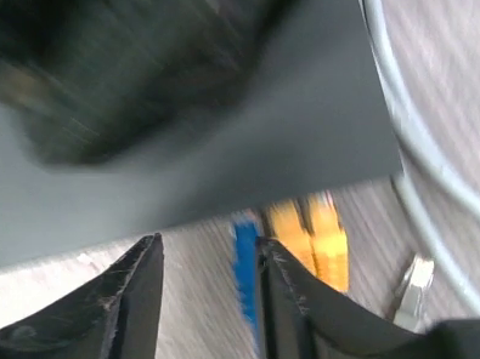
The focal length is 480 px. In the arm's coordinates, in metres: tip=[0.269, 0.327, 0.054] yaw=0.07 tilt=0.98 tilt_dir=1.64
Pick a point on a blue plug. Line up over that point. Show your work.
Blue plug: pixel (247, 254)
Going straight down, the gripper lands at: (209, 247)
Offset right in the image ~ 0.014 m
Offset up in the image ~ -0.002 m
Image right, in the arm's axes = (cos(yaw), sin(yaw)) = (cos(0.07), sin(0.07)) = (0.998, 0.070)
Image up, in the arm's axes = (-sin(yaw), cos(yaw)) = (-0.070, 0.998)
Move = offset right * image right + offset up * image up = 0.014 * (0.998, 0.070) + (-0.002) * (-0.070, 0.998) = (0.014, -0.001) m
Goal = tip + move = (0.269, 0.327) + (0.014, -0.001) = (0.283, 0.326) m
Length of the move = sqrt(0.014**2 + (-0.001)**2) = 0.014 m
Lined up already (within 0.02 m)? 0.014 < 0.02, so yes
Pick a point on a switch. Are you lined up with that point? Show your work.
Switch: pixel (192, 144)
Going straight down, the gripper lands at: (209, 247)
Offset right in the image ~ -0.007 m
Offset up in the image ~ 0.035 m
Image right, in the arm's axes = (cos(yaw), sin(yaw)) = (cos(0.07), sin(0.07)) = (0.998, 0.070)
Image up, in the arm's axes = (-sin(yaw), cos(yaw)) = (-0.070, 0.998)
Move = offset right * image right + offset up * image up = -0.007 * (0.998, 0.070) + 0.035 * (-0.070, 0.998) = (-0.009, 0.034) m
Goal = tip + move = (0.269, 0.327) + (-0.009, 0.034) = (0.260, 0.361) m
Length of the move = sqrt((-0.009)**2 + 0.034**2) = 0.035 m
Lined up (within 0.02 m)? 0.035 >= 0.02, so no
